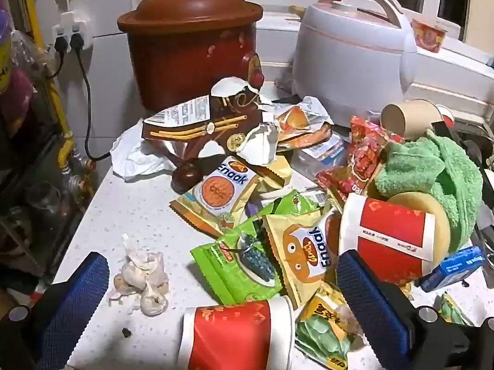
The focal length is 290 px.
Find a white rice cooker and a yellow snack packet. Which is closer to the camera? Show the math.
White rice cooker: at (354, 56), depth ≈ 34.2 cm
Yellow snack packet: at (212, 204), depth ≈ 30.7 cm
Comparison: 30.7 < 34.2
Closer: yellow snack packet
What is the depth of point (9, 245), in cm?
71.7
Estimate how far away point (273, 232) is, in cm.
25.8
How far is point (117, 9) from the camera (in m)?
0.516
